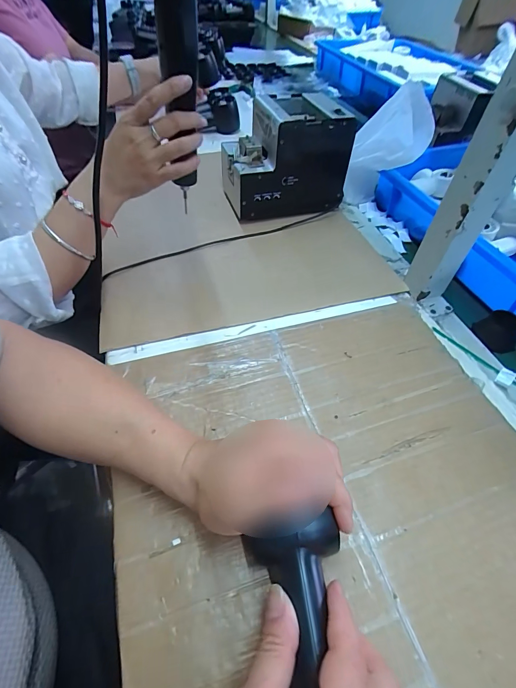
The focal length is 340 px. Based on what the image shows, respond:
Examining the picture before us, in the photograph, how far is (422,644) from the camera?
0.24 meters

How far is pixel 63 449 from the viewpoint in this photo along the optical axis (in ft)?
0.93

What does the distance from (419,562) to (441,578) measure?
1.7 centimetres

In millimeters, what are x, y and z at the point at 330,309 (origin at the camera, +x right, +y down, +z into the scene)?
(96, -46, 445)

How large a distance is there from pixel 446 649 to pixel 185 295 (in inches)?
17.58

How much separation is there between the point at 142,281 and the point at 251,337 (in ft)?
0.62

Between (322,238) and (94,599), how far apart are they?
0.56 m

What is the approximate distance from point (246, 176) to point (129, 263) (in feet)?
0.73

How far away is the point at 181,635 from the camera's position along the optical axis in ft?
0.78

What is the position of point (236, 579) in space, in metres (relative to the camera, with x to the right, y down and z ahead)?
(-0.017, 0.182, 0.260)

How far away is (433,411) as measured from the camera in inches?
13.93

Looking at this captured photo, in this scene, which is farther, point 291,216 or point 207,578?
point 291,216

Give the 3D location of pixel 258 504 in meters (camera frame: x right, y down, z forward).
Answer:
(0.000, 0.108, 0.227)

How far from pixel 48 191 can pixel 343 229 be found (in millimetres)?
492

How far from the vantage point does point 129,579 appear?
257 millimetres

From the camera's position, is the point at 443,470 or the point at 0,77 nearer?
the point at 443,470

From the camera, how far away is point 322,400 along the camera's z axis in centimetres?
36.0

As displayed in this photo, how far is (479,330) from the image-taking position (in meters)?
0.45

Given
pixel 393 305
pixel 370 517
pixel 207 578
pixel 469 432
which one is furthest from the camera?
pixel 393 305

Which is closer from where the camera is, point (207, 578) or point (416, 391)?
point (207, 578)

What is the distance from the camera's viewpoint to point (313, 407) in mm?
355

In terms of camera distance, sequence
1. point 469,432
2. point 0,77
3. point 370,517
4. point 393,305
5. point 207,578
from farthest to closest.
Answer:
1. point 0,77
2. point 393,305
3. point 469,432
4. point 370,517
5. point 207,578

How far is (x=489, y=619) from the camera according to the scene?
247mm
